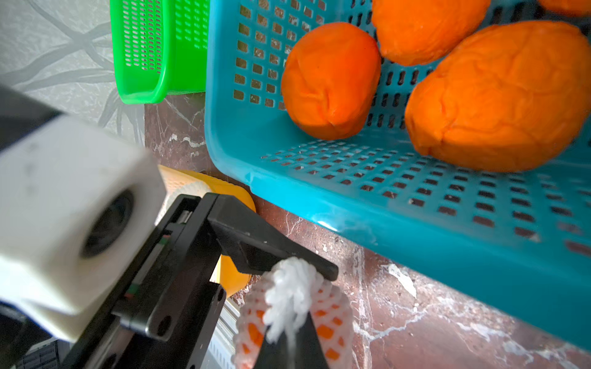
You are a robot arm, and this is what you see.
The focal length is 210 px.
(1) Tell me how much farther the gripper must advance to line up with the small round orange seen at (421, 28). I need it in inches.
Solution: 2.7 inches.
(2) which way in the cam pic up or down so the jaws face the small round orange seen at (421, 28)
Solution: Up.
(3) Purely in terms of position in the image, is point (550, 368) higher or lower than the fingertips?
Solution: Lower.
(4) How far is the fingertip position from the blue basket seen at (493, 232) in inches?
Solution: 3.1 inches.
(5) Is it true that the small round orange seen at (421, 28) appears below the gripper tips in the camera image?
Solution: No.
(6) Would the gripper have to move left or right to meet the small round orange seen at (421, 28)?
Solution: Right.
